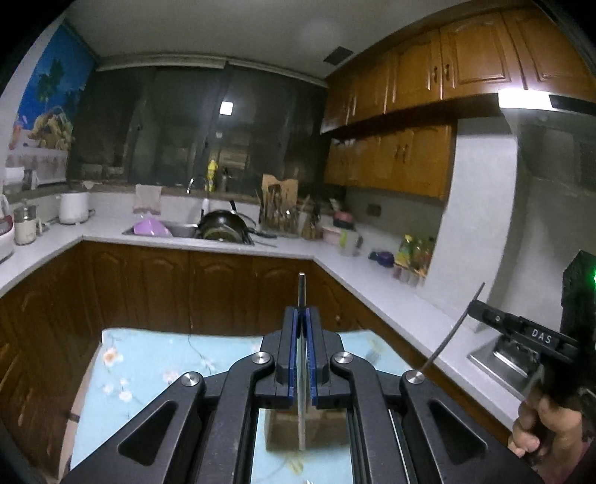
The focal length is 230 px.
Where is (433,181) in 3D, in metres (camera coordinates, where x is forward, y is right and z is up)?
(0.920, 0.633, 0.339)

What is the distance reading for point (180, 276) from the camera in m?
1.182

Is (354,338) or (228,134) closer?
(354,338)

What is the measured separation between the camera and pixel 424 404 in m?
0.051

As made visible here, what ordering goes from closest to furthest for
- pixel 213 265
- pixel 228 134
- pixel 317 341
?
pixel 317 341 → pixel 213 265 → pixel 228 134

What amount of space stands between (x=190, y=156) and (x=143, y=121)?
53.6 centimetres

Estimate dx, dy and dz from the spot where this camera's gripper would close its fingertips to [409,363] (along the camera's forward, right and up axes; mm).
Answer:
(503, 361, -315)

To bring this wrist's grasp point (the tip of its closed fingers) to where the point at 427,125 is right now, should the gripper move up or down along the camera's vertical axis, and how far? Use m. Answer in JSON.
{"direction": "up", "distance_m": 0.696}

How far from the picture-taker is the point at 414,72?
0.852m

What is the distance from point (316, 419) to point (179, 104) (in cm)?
208.5

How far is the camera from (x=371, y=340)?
0.697 m

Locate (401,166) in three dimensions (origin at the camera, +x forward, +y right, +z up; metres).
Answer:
(1.144, 0.578, 0.486)

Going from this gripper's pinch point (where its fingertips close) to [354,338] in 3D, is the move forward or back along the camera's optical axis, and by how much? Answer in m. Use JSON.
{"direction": "forward", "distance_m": 0.565}

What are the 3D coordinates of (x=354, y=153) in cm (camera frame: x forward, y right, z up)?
(162.6, 43.0, 76.3)

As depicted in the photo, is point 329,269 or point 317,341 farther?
point 329,269

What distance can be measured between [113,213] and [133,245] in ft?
2.553

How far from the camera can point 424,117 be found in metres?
0.955

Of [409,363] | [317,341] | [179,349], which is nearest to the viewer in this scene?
[317,341]

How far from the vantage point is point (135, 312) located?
3.732ft

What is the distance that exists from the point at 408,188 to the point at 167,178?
168.9 cm

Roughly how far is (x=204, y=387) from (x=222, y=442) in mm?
23

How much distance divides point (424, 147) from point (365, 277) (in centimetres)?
75.3

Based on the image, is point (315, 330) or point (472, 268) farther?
point (472, 268)

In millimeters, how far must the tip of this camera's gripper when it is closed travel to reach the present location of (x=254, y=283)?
1242

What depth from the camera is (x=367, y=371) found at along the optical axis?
0.222 feet

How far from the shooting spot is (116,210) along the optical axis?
4.778 ft

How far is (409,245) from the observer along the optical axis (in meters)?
1.362
